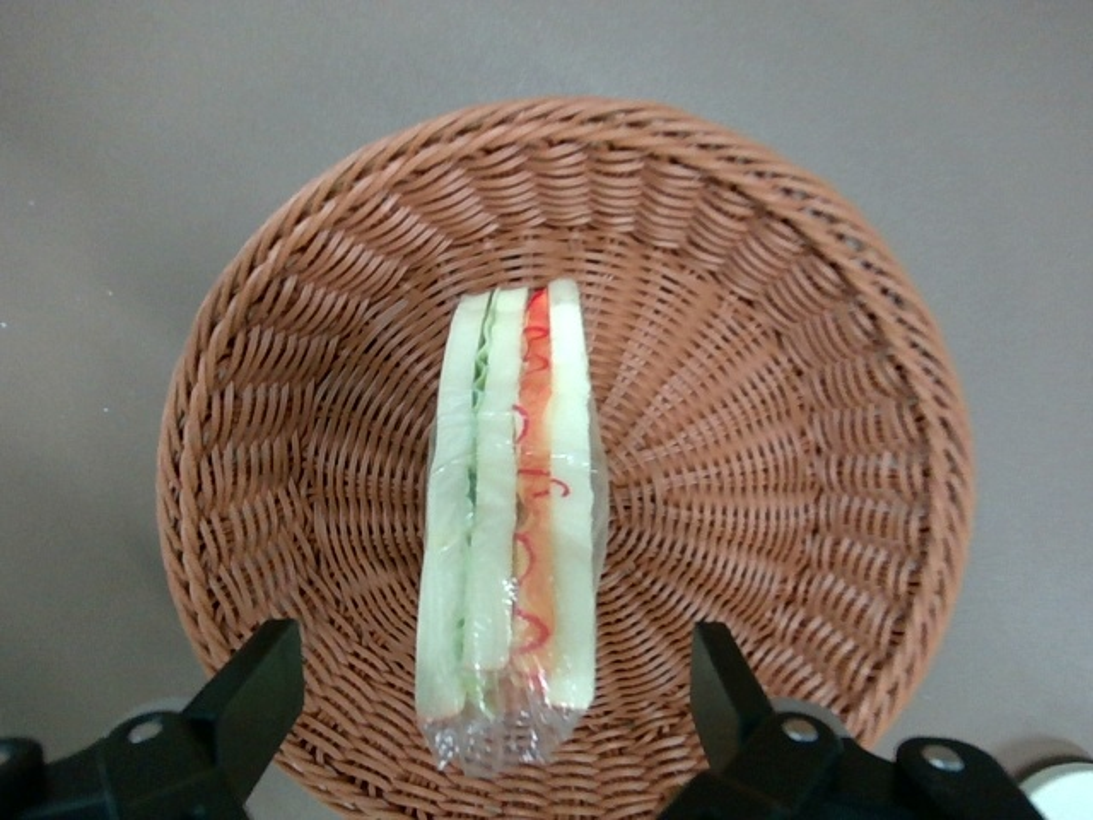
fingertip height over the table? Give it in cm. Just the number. 13.1
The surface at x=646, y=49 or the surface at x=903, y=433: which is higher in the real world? surface at x=903, y=433
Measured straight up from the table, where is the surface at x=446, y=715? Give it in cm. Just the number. 13.2
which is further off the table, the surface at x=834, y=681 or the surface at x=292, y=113 surface at x=834, y=681
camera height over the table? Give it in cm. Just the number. 28.3
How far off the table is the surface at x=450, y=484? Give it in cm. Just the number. 9.2
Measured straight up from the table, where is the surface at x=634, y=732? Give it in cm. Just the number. 1.7
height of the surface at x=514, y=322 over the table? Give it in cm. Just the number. 4.9
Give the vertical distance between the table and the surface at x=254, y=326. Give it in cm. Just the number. 4.4
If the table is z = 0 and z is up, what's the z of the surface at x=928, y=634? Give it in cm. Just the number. 5.8
